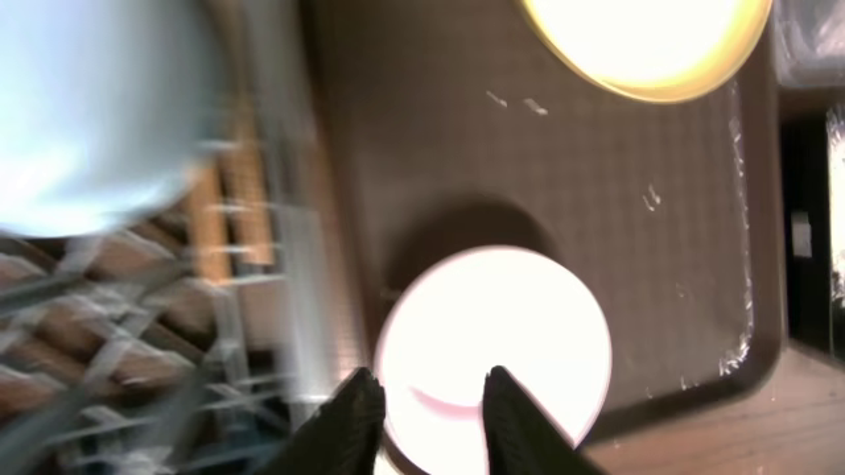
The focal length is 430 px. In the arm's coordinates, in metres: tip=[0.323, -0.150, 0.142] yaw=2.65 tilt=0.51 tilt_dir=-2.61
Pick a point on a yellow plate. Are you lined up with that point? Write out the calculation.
Yellow plate: pixel (658, 50)
Spot straight below the gripper: (350, 291)
Error right in the picture ≈ 0.194 m
Error up in the picture ≈ 0.151 m
Picture right, in the arm's axes = (cos(yaw), sin(yaw)) = (cos(2.65), sin(2.65)) = (-0.882, 0.472)
Picture up, in the arm's axes = (-sin(yaw), cos(yaw)) = (-0.472, -0.882)
Move = error right × picture right + error up × picture up = 0.194 × (-0.882, 0.472) + 0.151 × (-0.472, -0.882) = (-0.242, -0.042) m
Target = tip + move = (0.323, -0.150) + (-0.242, -0.042) = (0.081, -0.192) m
Length of the move = √((-0.242)² + (-0.042)²) = 0.246 m
Lined up (within 0.02 m)? 0.246 ≥ 0.02, so no
